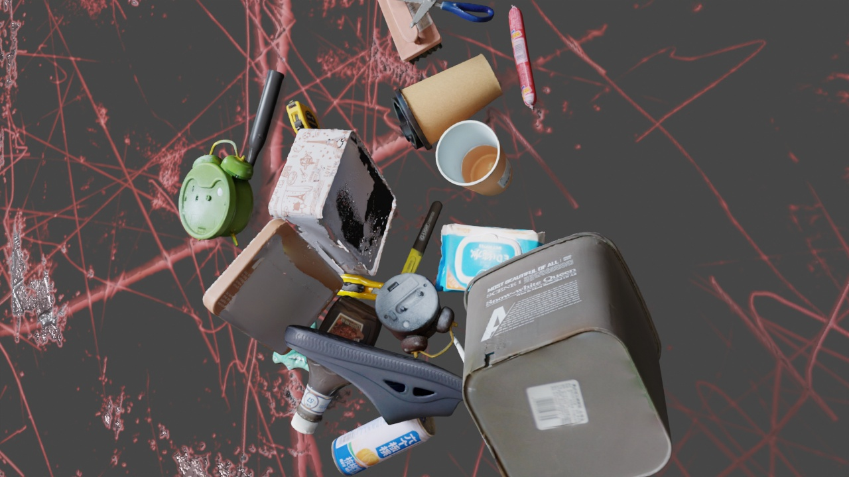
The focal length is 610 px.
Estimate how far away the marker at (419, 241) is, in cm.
84.0
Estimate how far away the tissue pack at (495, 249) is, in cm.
77.8
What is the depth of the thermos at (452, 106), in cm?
81.8
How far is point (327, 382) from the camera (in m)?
0.824
